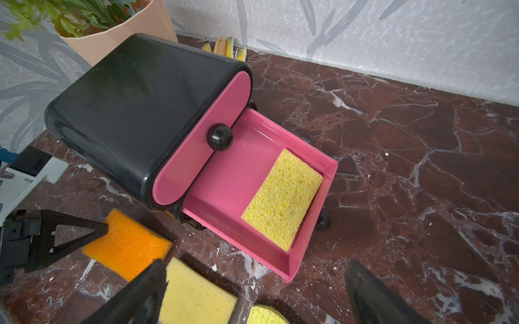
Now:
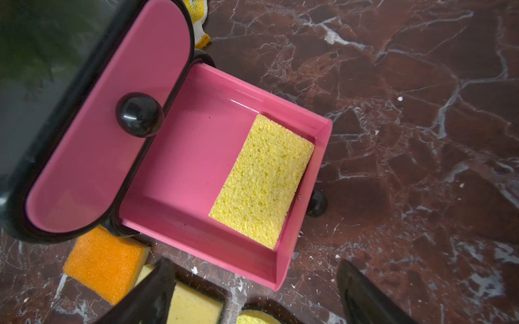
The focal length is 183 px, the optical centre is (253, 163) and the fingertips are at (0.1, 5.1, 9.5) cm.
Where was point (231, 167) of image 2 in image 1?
[261, 183]
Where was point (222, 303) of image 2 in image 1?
[237, 298]
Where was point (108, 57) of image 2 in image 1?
[212, 101]
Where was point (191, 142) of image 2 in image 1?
[232, 161]
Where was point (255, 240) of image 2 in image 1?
[274, 242]
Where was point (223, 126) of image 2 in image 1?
[257, 153]
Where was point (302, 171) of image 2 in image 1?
[313, 195]
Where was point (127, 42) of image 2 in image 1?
[223, 94]
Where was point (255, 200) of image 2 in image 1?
[277, 211]
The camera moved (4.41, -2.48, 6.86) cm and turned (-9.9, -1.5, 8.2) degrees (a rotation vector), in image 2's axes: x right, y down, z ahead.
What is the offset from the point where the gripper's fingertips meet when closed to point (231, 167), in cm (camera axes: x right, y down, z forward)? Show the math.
In image 1: (261, 183)
Lens distortion: small
Corrected for the turn = (261, 183) rotated by (9.9, 1.5, -8.2) degrees = (266, 150)
Parallax in x = 266 − 231 = 35 px
Pixels from centre = 266 − 253 = 13 px
Depth = (focal length × move right − pixels from centre × move ahead) ÷ parallax = (183 × 4.41 − 13 × 6.86) ÷ 35 = (807.03 − 89.18) ÷ 35 = 717.85 ÷ 35 = 20.5 cm
Right of the camera = (x − centre x) × depth ÷ focal length = (231 − 253) × 20.5 ÷ 183 = -2.5 cm
Down from the camera = (y − centre y) × depth ÷ focal length = (167 − 163) × 20.5 ÷ 183 = 0.4 cm
From the fingertips = (right, down, depth) − fingertips = (-2.5, 0.4, 20.5) − (0.1, 5.1, 9.5) = (-2.6, -4.7, 11.0) cm
Between the fingers? no
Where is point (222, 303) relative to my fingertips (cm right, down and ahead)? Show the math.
In image 1: (237, 298)
Lens distortion: small
Corrected for the turn = (237, 298) rotated by (9.9, 1.5, -8.2) degrees = (259, 255)
Parallax in y = 255 − 303 = -48 px
Pixels from centre = 255 − 163 = 92 px
Depth = (focal length × move down − pixels from centre × move ahead) ÷ parallax = (183 × (-2.48) − 92 × 6.86) ÷ (-48) = (-453.84 − 631.12) ÷ (-48) = -1084.96 ÷ (-48) = 22.6 cm
Right of the camera ≈ -3.8 cm
Down from the camera ≈ 16.3 cm
From the fingertips = (right, down, depth) − fingertips = (-3.8, 16.3, 22.6) − (0.1, 5.1, 9.5) = (-3.9, 11.2, 13.1) cm
Between the fingers? no
